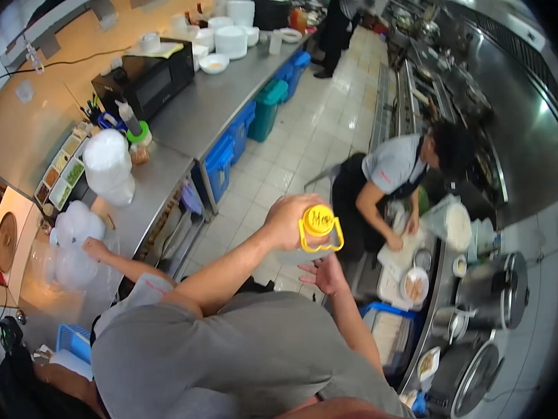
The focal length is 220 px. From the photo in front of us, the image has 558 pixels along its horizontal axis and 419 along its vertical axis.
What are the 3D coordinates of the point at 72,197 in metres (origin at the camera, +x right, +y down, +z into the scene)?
(-0.929, -0.054, 0.625)

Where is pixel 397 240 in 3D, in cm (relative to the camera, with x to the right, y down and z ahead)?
(61.9, 15.8, 98.6)

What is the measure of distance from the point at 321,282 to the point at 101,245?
2.256 feet

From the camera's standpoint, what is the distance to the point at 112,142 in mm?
463

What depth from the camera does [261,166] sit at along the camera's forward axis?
1931mm

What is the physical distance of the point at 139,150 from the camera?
0.731 meters

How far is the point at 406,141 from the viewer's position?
31.27 inches

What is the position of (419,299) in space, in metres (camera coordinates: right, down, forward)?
(0.784, 0.494, 0.927)

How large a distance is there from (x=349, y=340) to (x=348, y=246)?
3.461 ft

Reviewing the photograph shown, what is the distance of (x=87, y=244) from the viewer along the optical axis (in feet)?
1.580

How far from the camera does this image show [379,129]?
256.4cm

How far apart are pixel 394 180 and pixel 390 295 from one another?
0.634 meters

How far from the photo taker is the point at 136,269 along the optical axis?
505 millimetres

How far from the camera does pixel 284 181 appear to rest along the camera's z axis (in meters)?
1.938

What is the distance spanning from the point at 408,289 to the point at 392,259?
0.660ft

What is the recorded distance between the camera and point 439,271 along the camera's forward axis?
34.93 inches

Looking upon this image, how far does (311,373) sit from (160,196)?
29.93 inches

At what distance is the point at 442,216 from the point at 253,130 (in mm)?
1584
